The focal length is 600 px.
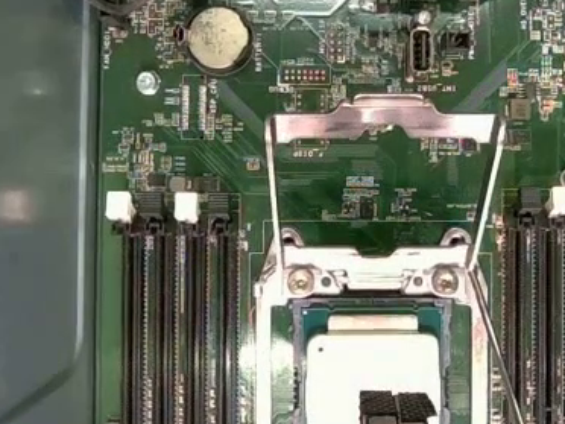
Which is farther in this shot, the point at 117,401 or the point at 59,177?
the point at 117,401

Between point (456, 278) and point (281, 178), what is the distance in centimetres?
6.6

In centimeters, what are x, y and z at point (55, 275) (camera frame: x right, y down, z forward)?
(-6.6, 1.8, 18.5)

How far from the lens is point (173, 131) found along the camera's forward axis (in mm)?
202

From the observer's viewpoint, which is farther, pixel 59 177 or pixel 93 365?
pixel 93 365

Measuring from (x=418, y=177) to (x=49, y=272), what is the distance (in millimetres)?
116

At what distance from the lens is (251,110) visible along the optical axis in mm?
200

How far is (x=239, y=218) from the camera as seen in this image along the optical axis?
0.659 ft

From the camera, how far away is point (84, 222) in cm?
19.9

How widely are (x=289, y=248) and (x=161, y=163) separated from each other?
51 mm

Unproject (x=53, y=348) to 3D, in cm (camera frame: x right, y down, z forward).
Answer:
(-6.5, 3.9, 18.5)

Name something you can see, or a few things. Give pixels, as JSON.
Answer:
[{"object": "cpu cover", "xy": [380, 122]}]

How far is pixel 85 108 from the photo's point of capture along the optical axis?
19.9 centimetres

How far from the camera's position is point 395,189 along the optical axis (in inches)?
7.75

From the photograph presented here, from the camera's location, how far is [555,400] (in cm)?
19.3

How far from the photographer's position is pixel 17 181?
0.162m

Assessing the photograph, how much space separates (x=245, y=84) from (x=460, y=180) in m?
0.078
